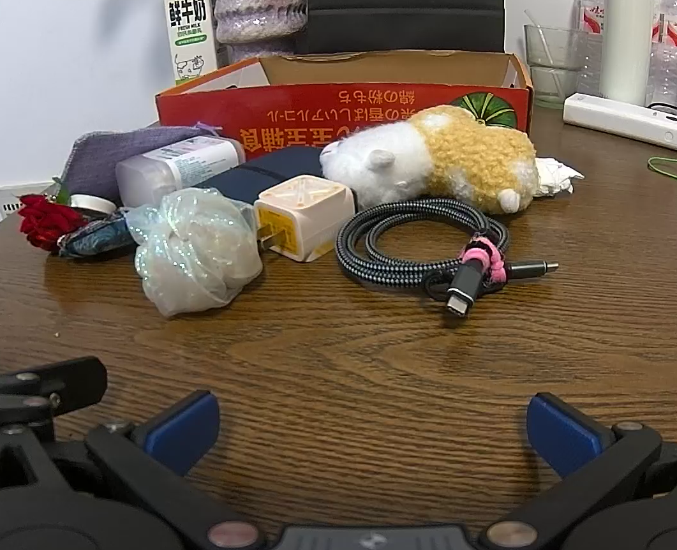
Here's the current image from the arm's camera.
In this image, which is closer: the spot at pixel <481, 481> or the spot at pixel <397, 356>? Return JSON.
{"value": "spot at pixel <481, 481>"}
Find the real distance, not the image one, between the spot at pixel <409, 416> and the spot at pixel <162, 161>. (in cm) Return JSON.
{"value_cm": 24.4}
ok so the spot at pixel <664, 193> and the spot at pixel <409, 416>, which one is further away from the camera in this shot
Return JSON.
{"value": "spot at pixel <664, 193>"}
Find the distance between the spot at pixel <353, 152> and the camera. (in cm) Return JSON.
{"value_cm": 27.9}
